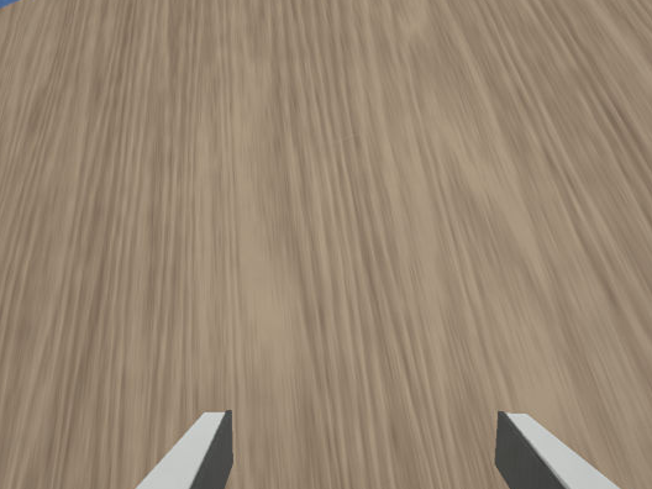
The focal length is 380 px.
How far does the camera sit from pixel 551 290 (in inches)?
7.81

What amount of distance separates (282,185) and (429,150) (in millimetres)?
104

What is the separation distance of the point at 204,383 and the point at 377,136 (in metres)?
0.197

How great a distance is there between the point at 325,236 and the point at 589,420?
167mm

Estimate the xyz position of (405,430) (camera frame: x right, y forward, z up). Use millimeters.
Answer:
(41, 194, -95)

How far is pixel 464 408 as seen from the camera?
190mm

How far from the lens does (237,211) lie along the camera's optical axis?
0.889ft

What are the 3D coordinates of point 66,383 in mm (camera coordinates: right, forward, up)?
(-175, 258, -94)

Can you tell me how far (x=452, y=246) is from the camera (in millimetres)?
221

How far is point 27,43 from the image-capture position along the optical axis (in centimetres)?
43.3

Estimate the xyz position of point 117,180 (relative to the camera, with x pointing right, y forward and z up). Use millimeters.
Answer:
(-173, 314, 53)

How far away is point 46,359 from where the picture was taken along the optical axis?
10.58 inches

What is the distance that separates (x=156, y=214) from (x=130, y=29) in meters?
0.235

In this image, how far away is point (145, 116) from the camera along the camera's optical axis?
0.335 metres

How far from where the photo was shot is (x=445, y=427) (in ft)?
0.621

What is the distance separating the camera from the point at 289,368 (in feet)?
0.725

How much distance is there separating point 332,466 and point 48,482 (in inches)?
7.13
